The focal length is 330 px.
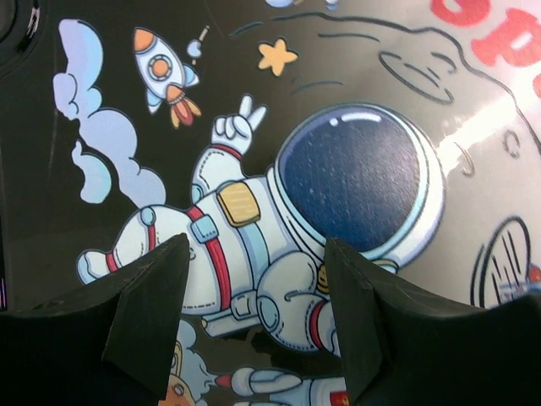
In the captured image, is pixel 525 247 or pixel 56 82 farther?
pixel 56 82

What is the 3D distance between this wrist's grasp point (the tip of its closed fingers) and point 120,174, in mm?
73

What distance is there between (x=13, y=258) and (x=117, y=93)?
0.10 m

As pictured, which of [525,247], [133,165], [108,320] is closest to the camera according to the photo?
[108,320]

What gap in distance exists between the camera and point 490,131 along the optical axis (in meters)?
0.13

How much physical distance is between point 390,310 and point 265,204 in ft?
0.27

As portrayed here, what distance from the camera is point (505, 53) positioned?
13.5 centimetres

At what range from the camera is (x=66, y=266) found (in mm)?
158

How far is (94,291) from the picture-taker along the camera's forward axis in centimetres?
8.4

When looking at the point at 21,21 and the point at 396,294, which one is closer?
the point at 396,294

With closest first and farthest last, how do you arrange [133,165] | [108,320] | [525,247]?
1. [108,320]
2. [525,247]
3. [133,165]

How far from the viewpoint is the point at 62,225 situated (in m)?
0.16

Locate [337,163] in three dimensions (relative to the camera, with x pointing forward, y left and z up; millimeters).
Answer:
(141, -27, 17)

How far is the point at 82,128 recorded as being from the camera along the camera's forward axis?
0.525 feet

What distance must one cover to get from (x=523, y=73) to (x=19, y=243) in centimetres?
24.1

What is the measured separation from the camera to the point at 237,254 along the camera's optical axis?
14.5 centimetres

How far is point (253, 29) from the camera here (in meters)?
0.15

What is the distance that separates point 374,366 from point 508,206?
9.5cm

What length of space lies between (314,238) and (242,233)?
0.03 m

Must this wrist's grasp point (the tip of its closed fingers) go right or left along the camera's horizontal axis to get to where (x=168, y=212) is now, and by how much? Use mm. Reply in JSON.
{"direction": "left", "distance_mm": 41}

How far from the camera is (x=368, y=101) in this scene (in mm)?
140

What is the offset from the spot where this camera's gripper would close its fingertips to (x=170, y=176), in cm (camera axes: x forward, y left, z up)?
(0.3, 4.1, 3.1)

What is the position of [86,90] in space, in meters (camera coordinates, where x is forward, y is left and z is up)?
(0.160, 0.091, 0.055)

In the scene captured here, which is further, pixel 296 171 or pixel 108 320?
pixel 296 171

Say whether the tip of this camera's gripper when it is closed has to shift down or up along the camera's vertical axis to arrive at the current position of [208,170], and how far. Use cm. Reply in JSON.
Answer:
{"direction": "up", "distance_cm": 3.3}

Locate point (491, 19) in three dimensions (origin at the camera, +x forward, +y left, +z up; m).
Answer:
(0.136, -0.090, 0.076)

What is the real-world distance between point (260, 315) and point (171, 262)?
0.156 feet
